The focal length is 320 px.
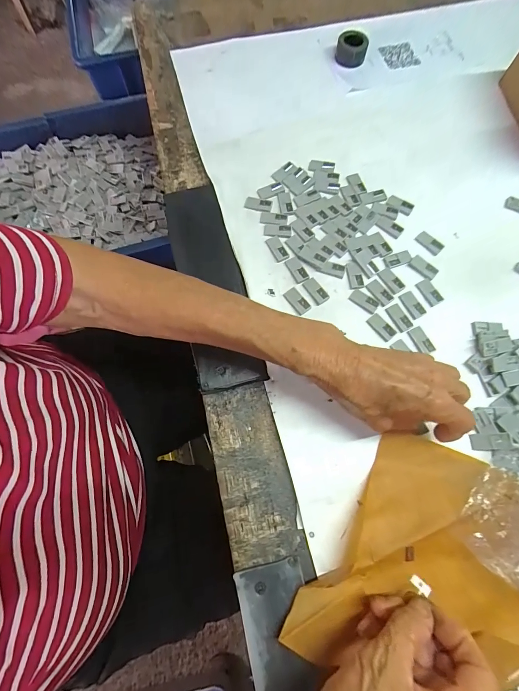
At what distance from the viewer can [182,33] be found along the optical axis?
48.9 centimetres

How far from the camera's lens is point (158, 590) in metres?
0.306

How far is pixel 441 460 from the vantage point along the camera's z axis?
0.260m

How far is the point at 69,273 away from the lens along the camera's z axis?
215 mm

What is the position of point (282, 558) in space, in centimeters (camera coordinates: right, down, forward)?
(1.8, 16.6, 24.7)

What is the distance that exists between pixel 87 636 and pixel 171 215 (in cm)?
36.0

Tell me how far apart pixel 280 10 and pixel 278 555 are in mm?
693

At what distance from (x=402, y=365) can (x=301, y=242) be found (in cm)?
17.0

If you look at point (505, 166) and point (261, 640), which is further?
point (505, 166)

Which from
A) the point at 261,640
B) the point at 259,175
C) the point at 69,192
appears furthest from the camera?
the point at 69,192

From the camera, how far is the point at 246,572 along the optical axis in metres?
0.242

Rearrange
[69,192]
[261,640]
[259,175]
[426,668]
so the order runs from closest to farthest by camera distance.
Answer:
1. [426,668]
2. [261,640]
3. [259,175]
4. [69,192]

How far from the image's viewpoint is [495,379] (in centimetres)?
28.6

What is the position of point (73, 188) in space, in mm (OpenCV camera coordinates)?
(-304, -257, 522)

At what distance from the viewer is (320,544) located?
25.1cm

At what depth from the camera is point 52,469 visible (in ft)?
0.737

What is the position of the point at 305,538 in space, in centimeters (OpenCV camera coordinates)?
(3.6, 15.3, 25.2)

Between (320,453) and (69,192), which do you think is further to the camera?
(69,192)

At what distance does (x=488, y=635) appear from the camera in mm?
231

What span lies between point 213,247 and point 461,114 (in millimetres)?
353

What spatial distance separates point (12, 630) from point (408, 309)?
1.210ft

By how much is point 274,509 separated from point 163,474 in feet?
0.639
